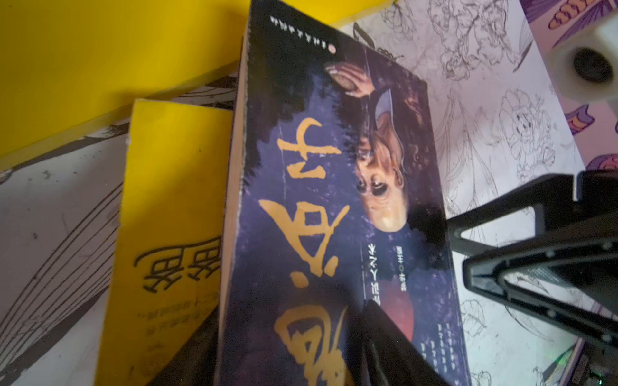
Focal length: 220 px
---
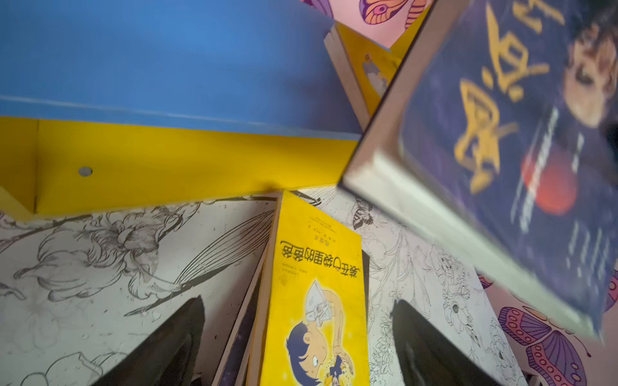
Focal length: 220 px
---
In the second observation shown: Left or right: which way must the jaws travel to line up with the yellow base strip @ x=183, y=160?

Left

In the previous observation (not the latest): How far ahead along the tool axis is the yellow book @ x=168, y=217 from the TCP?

0.4 inches

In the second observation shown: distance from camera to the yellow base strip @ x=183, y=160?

10.3 inches

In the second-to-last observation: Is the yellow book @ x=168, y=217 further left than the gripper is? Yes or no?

Yes

